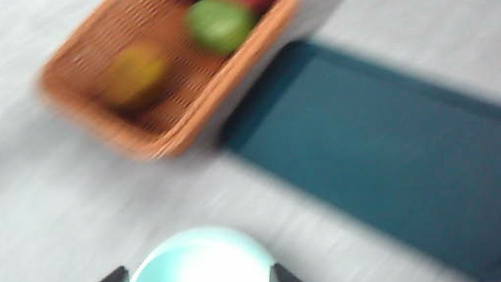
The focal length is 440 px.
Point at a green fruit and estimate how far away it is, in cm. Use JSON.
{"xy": [218, 21], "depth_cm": 43.6}
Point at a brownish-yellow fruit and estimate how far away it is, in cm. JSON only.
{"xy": [134, 78], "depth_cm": 44.0}
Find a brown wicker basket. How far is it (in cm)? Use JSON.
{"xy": [144, 10], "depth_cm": 51.5}
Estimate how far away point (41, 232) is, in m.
0.447
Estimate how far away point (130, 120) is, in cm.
47.2
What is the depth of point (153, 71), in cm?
44.0
